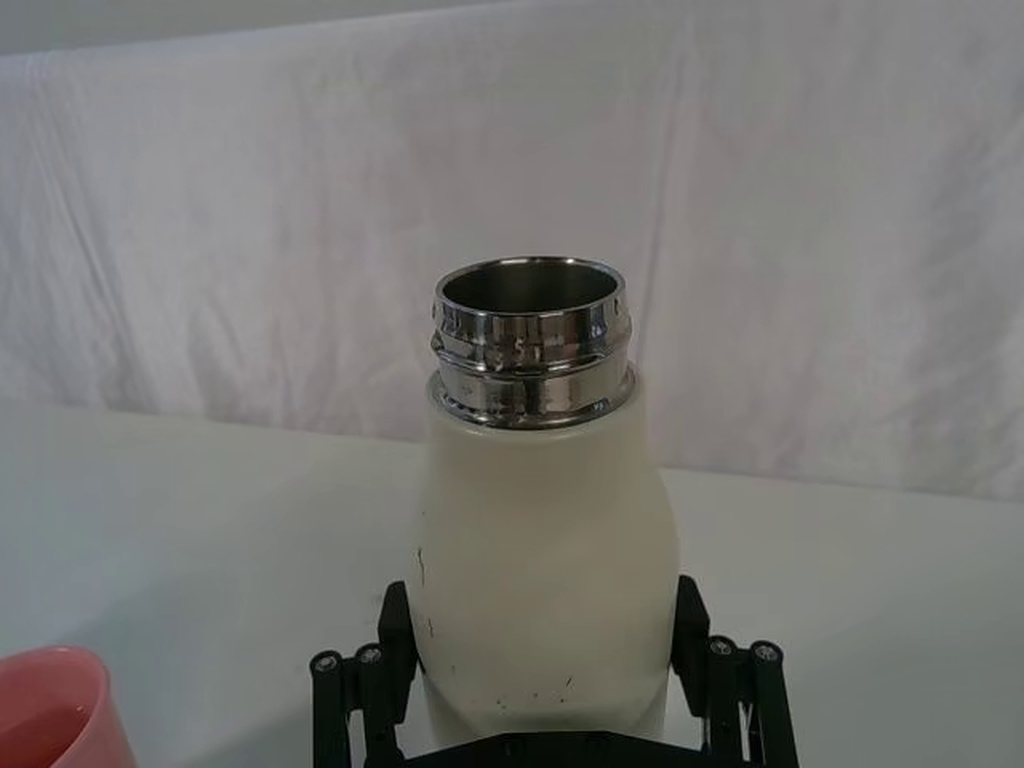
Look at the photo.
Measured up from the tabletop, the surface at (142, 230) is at 15.6 centimetres.
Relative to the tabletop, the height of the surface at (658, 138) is 21.7 centimetres.
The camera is 26.2 centimetres above the tabletop.
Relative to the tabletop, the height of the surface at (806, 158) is 20.1 centimetres.
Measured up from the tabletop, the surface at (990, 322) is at 9.4 centimetres.
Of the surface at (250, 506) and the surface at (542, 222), the surface at (250, 506) is lower.
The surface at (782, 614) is 0.0 centimetres above the tabletop.
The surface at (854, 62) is 25.5 centimetres above the tabletop.
